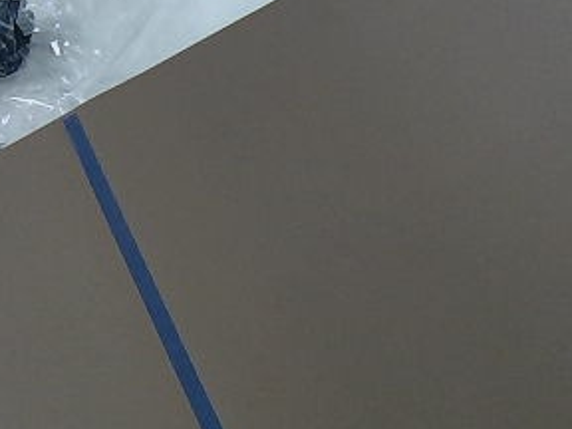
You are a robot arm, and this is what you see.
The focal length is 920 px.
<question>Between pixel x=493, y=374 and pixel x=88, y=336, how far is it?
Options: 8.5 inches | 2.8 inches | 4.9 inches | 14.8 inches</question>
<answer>8.5 inches</answer>
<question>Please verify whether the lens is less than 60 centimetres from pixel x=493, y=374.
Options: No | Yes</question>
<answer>Yes</answer>
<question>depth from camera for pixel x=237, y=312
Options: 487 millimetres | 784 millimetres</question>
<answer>487 millimetres</answer>
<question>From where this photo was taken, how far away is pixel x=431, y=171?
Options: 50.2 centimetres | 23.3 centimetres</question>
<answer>50.2 centimetres</answer>
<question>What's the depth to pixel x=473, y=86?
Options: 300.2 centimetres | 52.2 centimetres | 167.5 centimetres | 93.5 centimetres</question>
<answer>52.2 centimetres</answer>
